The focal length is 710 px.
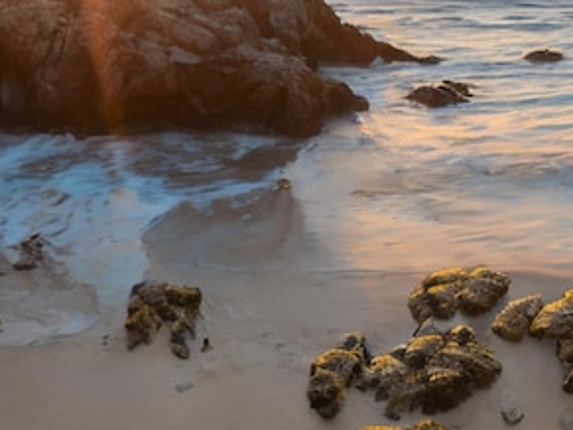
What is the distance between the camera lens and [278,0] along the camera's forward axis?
19727 millimetres

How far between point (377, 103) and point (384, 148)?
12.9ft

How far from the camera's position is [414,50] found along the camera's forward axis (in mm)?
24307

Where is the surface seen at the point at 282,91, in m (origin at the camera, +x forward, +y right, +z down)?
(14.58, -0.06, -2.55)

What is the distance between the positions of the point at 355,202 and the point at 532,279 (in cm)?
354

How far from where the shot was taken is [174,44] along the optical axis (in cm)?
1500

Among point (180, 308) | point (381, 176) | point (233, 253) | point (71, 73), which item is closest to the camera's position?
point (180, 308)

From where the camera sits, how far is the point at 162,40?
49.0 ft

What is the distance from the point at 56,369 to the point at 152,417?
126 centimetres

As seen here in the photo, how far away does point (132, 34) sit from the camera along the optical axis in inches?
587

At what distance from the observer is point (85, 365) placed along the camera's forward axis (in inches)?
263

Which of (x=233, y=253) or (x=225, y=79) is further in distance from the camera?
(x=225, y=79)

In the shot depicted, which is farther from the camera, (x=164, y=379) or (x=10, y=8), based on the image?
(x=10, y=8)

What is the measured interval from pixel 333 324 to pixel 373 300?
0.63 meters

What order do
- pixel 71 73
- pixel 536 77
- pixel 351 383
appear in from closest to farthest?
pixel 351 383 → pixel 71 73 → pixel 536 77

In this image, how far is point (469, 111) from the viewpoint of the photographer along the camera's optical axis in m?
15.9

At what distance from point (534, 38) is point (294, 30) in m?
11.6

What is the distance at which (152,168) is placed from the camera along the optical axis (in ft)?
41.5

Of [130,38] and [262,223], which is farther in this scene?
[130,38]

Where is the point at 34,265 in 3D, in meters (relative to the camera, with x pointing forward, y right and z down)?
(8.78, -3.04, 0.61)

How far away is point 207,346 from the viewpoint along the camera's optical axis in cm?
687

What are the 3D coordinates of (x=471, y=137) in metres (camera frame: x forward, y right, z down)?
(13.88, 3.71, -1.56)

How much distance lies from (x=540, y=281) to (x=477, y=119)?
27.0ft
